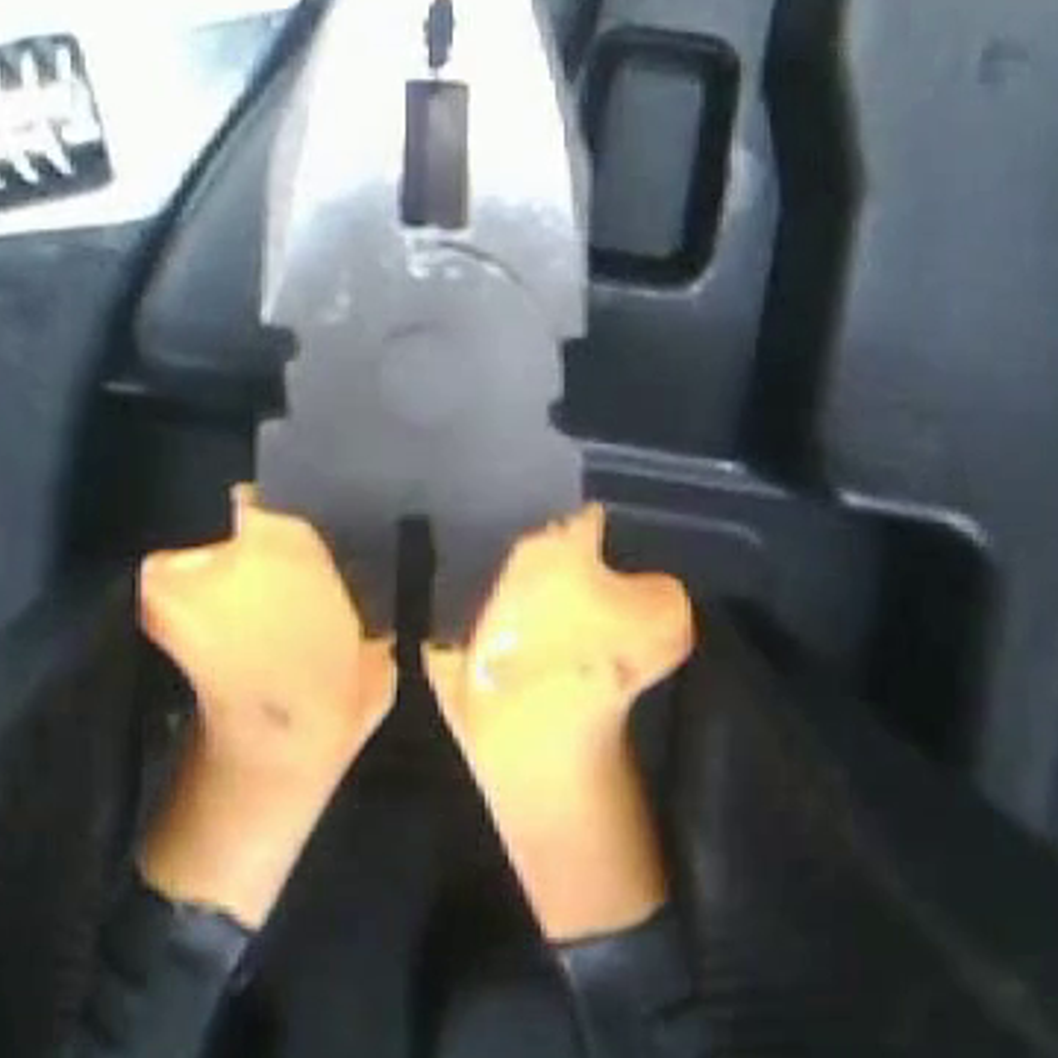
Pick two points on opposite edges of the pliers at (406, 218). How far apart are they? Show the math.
True span ~ 2.5 cm
Endpoints: (265, 214), (583, 225)
Apparent span = sqrt((583 - 265)**2 + (225 - 214)**2) = 318 px
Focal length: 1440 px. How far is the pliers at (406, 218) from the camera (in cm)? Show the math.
Depth = focal length * true span / apparent span = 1440 * 2.5 / 318 = 11.3 cm
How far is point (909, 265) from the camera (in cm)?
13.4
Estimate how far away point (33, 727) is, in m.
0.089
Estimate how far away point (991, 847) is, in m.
0.080
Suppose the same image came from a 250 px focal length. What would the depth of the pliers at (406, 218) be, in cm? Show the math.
Depth = focal length * true span / apparent span = 250 * 2.5 / 318 = 2.0 cm
